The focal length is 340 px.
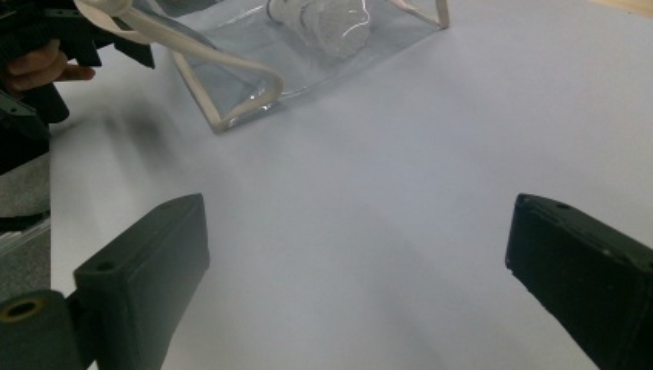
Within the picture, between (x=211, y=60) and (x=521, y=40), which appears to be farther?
(x=521, y=40)

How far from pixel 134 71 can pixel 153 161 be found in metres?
0.168

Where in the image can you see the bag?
[254,59]

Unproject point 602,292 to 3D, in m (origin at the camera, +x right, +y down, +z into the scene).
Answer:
(0.055, 0.021, 0.066)

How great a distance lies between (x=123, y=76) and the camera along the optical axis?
15.09 inches

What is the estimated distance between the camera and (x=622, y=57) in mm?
256

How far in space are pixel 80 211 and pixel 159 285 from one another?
252mm

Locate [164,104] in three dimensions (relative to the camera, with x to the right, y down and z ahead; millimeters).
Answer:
(-162, -80, 333)

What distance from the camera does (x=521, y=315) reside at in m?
0.159

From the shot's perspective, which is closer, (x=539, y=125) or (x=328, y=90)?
(x=539, y=125)

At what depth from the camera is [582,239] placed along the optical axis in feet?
0.229

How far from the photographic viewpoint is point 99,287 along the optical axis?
57 millimetres

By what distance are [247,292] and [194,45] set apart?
0.150 metres

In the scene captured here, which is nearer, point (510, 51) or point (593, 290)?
point (593, 290)

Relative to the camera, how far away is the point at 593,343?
2.72 inches

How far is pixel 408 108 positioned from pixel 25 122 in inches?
10.16

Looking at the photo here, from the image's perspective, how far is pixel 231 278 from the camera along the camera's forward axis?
0.203 meters

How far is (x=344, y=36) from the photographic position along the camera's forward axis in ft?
1.024
